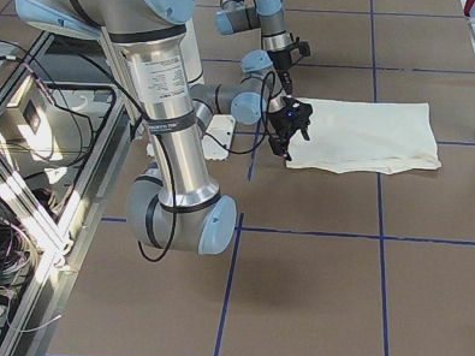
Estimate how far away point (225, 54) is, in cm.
173.8
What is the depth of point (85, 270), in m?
1.171
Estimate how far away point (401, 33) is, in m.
1.849
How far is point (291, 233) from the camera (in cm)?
124.2
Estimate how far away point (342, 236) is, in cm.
123.5
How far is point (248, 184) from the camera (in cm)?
134.8
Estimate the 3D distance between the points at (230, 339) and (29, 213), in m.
1.336
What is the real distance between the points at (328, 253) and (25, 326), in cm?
146.8
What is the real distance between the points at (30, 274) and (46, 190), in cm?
50.0
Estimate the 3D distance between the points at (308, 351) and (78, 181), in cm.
181.2
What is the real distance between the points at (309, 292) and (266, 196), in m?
0.346
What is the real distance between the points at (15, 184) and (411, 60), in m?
1.626
